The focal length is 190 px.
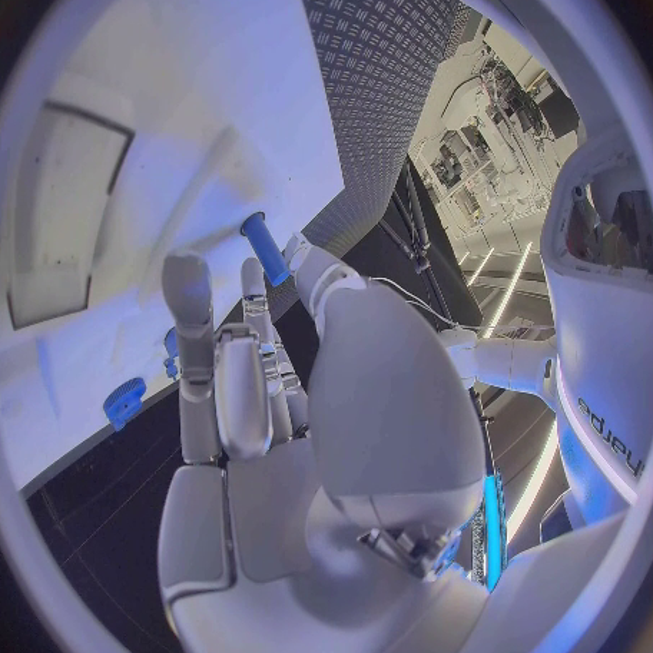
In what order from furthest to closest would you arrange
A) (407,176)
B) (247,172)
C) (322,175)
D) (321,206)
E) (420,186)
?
(420,186) → (407,176) → (321,206) → (322,175) → (247,172)

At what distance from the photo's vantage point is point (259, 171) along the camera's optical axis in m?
0.099

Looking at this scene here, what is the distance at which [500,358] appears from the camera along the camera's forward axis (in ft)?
1.062

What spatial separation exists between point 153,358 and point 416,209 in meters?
0.690

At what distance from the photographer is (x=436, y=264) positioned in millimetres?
1187

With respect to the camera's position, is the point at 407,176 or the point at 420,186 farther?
the point at 420,186

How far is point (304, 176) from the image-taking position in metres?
0.138

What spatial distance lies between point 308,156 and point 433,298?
2.062 feet

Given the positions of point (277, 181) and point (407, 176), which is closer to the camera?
point (277, 181)

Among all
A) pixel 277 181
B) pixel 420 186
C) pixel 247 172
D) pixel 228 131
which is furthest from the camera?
pixel 420 186

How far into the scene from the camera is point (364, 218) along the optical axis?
39.4 centimetres

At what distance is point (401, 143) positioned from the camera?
191 millimetres

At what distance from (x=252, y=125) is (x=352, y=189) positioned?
189 mm

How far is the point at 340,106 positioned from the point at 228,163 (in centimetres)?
8.1

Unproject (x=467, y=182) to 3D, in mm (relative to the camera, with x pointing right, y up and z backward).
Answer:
(2145, 1741, -2145)

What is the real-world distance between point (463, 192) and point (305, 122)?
11.394ft

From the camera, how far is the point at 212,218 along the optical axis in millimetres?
96

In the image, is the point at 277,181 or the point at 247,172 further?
the point at 277,181

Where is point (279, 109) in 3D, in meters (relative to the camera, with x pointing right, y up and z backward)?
(-0.024, 0.089, -0.073)

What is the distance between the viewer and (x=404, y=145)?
20.0 cm

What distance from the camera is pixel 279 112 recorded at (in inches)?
2.92

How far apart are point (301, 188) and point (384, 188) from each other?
228 millimetres

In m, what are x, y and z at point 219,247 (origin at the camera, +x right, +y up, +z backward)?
(-0.078, 0.046, -0.123)
